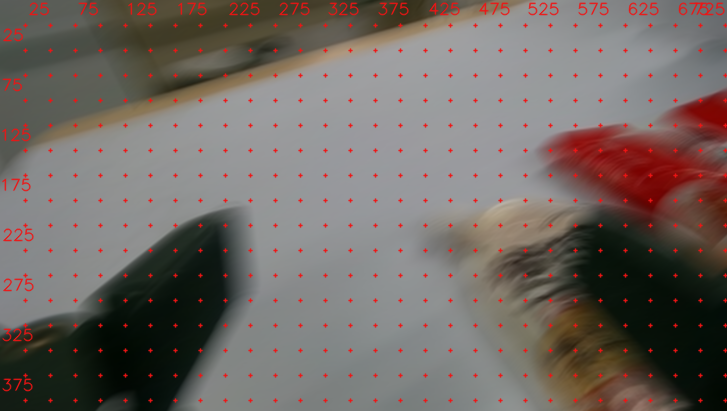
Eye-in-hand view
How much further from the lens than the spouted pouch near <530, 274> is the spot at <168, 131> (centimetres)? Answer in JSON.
{"estimate_cm": 15.5}

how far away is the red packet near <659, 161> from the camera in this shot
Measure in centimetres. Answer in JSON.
{"estimate_cm": 21.3}

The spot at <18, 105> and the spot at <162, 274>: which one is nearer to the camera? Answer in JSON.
{"estimate": "spot at <162, 274>"}

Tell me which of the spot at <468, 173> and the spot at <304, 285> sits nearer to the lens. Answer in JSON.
{"estimate": "spot at <304, 285>"}

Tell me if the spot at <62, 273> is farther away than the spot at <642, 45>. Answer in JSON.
{"estimate": false}

